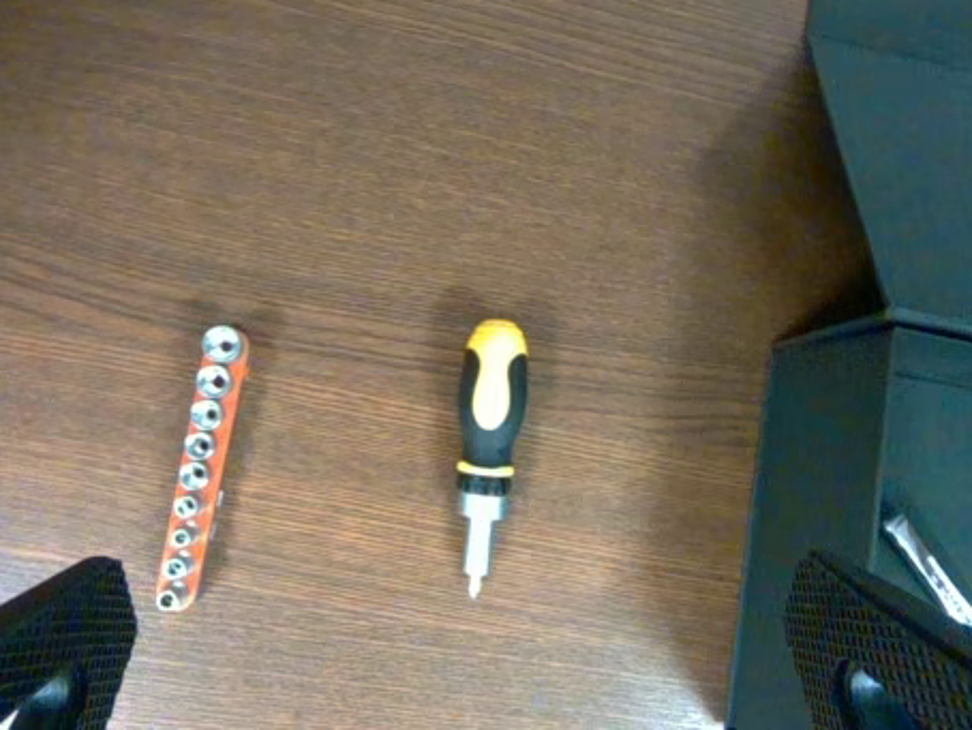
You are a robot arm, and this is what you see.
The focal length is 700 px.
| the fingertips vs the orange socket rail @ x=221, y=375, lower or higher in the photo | Lower. |
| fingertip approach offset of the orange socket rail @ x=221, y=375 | 18.8 cm. |
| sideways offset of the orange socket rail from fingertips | Left: 10.3 cm. |
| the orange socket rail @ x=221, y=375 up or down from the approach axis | Down. |
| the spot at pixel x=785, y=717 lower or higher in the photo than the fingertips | Lower. |
